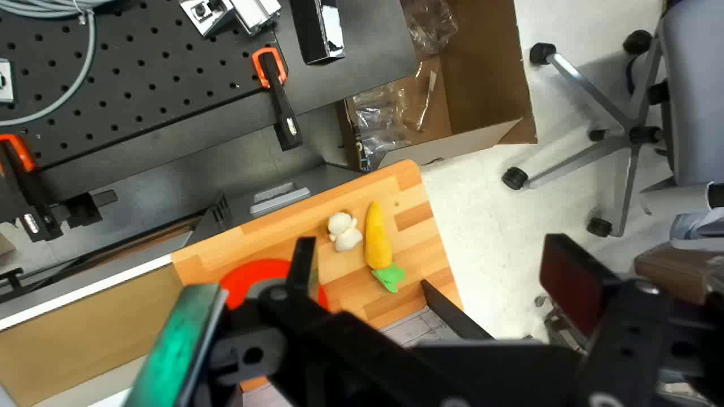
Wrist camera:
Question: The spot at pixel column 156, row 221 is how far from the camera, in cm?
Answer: 110.7 cm

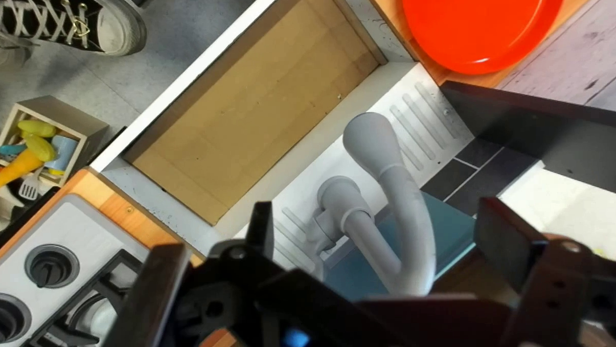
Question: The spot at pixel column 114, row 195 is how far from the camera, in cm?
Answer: 38.5 cm

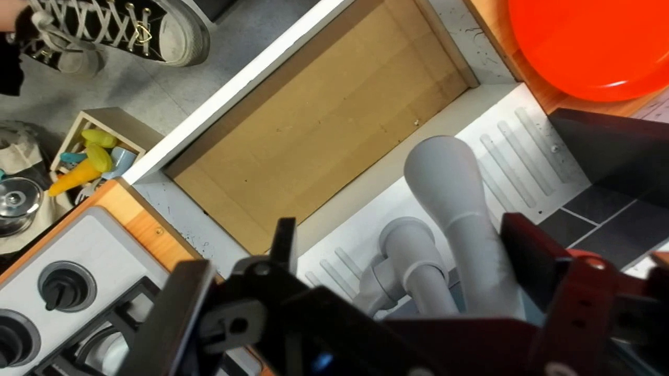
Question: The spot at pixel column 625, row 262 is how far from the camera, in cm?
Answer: 26.5 cm

